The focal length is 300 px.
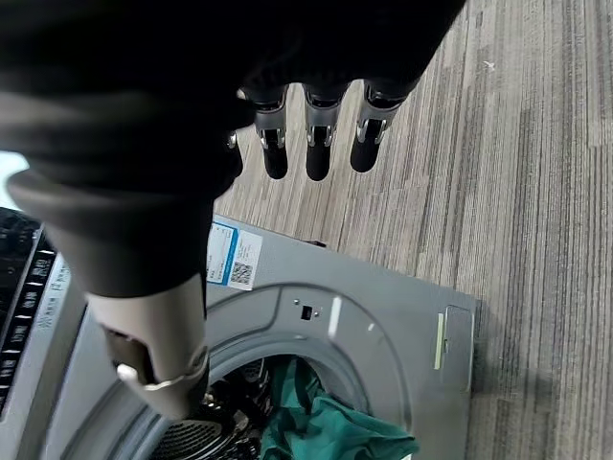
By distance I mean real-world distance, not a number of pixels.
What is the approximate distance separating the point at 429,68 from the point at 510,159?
39.7 cm

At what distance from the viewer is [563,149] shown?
1.689 feet

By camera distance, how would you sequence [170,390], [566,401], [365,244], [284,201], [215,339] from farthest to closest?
1. [284,201]
2. [365,244]
3. [566,401]
4. [215,339]
5. [170,390]

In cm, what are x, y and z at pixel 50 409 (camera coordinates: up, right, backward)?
(-13.8, -19.8, -24.6)

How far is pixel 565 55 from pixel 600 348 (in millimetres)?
520

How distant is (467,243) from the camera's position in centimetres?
61.3

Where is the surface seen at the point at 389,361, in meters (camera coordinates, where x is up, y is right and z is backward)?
(-0.175, 0.145, -0.442)

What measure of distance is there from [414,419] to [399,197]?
1.726 feet

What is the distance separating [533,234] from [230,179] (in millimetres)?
626

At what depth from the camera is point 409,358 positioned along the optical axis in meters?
0.463

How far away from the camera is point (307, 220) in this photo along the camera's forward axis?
3.649 feet

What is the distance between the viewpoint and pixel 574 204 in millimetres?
484

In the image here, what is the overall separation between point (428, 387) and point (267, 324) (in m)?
0.308

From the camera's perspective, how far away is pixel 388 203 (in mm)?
823

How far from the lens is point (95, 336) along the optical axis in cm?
26.5

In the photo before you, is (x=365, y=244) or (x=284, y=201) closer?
(x=365, y=244)

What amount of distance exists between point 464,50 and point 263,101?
869mm

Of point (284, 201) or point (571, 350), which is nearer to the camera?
point (571, 350)

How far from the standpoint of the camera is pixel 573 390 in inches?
16.86

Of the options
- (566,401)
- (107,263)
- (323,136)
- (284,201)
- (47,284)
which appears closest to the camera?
(107,263)

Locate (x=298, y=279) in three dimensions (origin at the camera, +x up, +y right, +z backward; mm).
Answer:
(-46, 9, -375)

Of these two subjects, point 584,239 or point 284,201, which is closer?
point 584,239

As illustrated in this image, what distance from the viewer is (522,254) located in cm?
52.7
